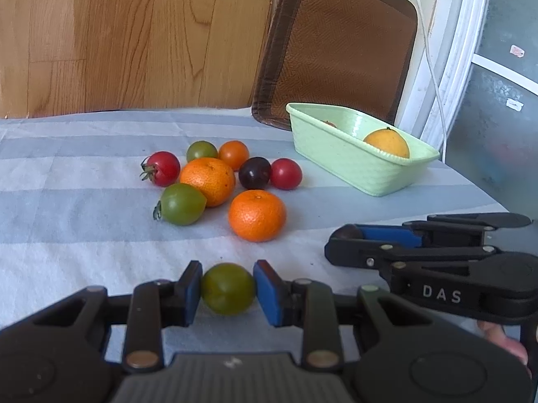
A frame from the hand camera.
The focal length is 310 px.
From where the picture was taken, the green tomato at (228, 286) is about 0.141 m away.
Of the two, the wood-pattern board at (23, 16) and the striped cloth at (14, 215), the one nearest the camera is the striped cloth.
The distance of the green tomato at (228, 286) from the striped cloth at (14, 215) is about 0.160 m.
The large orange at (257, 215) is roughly 0.038 m across.
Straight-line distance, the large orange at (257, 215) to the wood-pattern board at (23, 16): 0.411 m.
